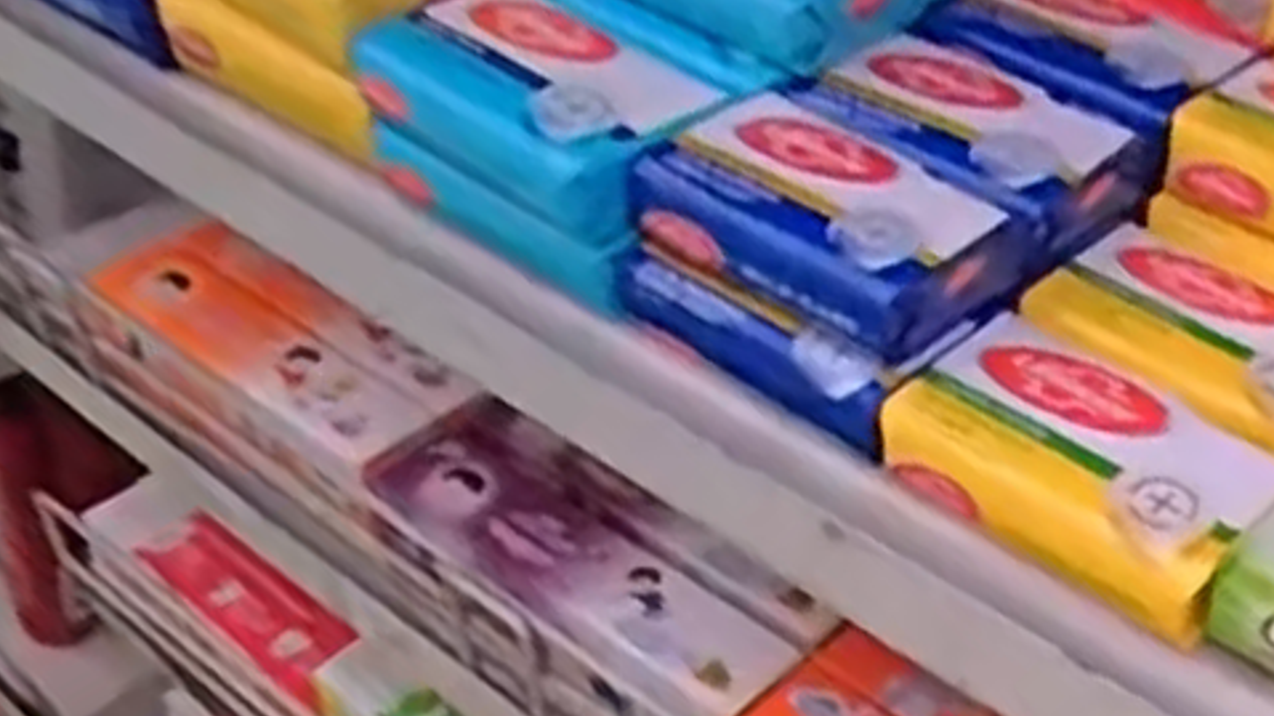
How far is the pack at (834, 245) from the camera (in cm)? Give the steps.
Endpoints: (671, 143), (1001, 302)
Physical span ≈ 8.0 cm
Span in pixels = √((1001 − 671)² + (302 − 143)²) = 366 px
Focal length ≈ 1650 px
Distance = focal length × physical span / span in pixels = 1650 × 8.0 / 366 = 36.1 cm
